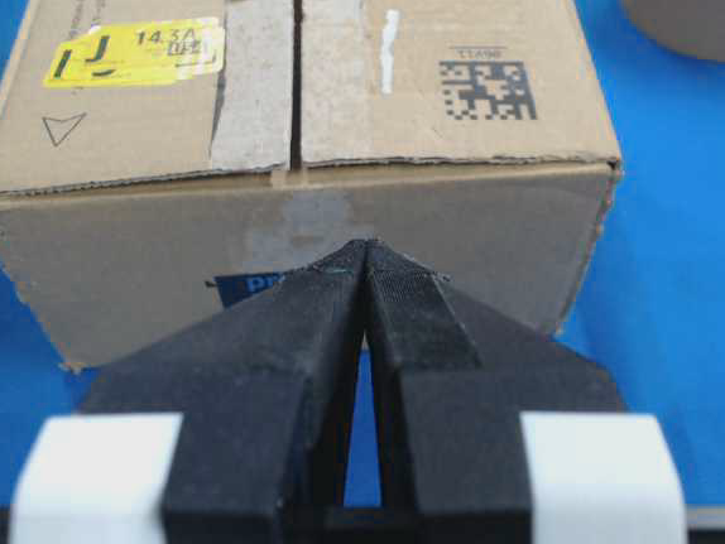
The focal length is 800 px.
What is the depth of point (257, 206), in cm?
24.9
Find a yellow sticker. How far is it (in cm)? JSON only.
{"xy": [167, 52], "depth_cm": 27.7}
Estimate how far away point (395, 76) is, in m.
0.270
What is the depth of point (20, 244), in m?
0.257
